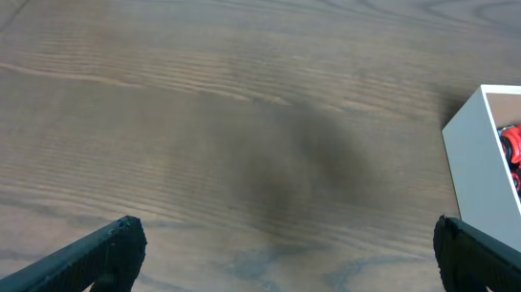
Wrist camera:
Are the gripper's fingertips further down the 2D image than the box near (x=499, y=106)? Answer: yes
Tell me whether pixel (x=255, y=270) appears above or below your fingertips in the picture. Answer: below
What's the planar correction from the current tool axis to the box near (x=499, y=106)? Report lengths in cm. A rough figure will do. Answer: right by 24 cm, down by 6 cm
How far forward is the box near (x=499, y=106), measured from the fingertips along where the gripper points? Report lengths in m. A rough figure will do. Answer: 0.26 m
